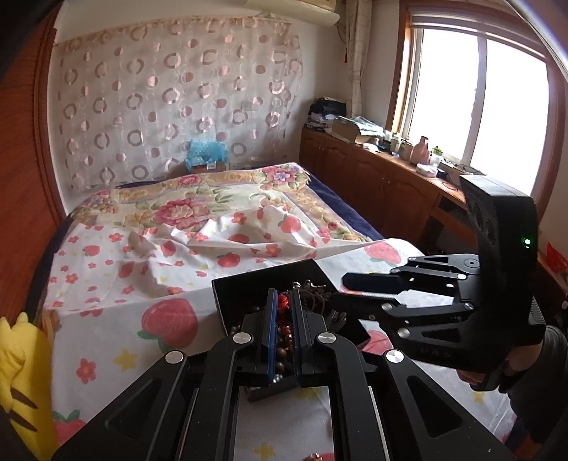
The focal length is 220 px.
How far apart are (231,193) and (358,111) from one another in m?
1.540

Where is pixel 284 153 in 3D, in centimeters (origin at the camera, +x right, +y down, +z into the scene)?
(1.2, -90.1, 210.2)

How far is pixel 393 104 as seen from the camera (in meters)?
1.455

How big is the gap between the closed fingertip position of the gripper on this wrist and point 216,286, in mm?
119

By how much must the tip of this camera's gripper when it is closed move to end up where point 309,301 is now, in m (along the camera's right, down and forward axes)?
(0.029, 0.033, 0.108)

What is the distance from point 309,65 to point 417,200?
1629mm

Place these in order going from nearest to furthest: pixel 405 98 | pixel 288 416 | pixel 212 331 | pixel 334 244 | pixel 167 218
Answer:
pixel 288 416 → pixel 212 331 → pixel 334 244 → pixel 167 218 → pixel 405 98

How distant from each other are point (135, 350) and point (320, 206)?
3.354 feet

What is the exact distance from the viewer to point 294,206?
108.1cm

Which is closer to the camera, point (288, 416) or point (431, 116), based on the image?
point (288, 416)

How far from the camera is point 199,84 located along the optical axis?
4.464ft

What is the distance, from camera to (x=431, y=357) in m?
0.087

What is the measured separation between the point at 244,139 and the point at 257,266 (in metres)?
1.560

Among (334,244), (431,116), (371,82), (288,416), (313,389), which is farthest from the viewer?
(371,82)

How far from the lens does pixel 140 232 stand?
757 mm

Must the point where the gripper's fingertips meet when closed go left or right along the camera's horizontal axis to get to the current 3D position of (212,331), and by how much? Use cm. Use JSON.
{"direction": "left", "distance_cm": 8.3}

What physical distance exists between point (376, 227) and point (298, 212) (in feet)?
2.644

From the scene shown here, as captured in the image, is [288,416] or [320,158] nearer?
[288,416]

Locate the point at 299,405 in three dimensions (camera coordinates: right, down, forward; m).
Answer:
(0.016, 0.165, 0.174)

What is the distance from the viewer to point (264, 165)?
205.6 cm

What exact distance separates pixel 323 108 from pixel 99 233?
2.007 metres

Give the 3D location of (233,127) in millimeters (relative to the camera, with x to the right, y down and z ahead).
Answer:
(-452, -1027, 1737)

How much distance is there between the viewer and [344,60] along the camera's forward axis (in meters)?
1.634

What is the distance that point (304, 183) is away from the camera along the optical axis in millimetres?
1272

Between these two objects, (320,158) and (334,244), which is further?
(320,158)

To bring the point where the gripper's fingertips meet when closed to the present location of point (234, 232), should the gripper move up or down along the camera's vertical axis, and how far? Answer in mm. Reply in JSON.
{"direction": "up", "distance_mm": 68}

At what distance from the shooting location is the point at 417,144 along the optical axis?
1282 mm
